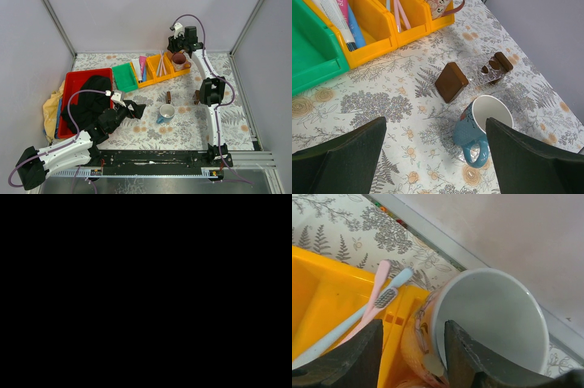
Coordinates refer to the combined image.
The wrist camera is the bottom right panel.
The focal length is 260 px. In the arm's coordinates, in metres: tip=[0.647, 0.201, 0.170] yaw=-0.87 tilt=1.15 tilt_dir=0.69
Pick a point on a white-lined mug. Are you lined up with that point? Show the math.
White-lined mug: pixel (494, 314)
Where the gripper would land if lowered straight down: (412, 330)
Gap right in the picture ~ 0.059 m
Gap up in the picture ~ 0.014 m
Picture right, in the arm's axes = (cos(yaw), sin(yaw)) = (cos(-0.87), sin(-0.87)) = (0.645, -0.764)
Picture up, in the arm's axes = (-sin(yaw), cos(yaw)) = (0.764, 0.645)
Move = gap right * picture right + gap up * picture up = 0.059 * (0.645, -0.764) + 0.014 * (0.764, 0.645) = (0.049, -0.036) m
Target = tip + move = (0.647, 0.201) + (0.049, -0.036) = (0.696, 0.165) m
Distance to move = sqrt(0.049**2 + (-0.036)**2) = 0.061 m
Lined up (within 0.02 m)? 0.061 >= 0.02, so no
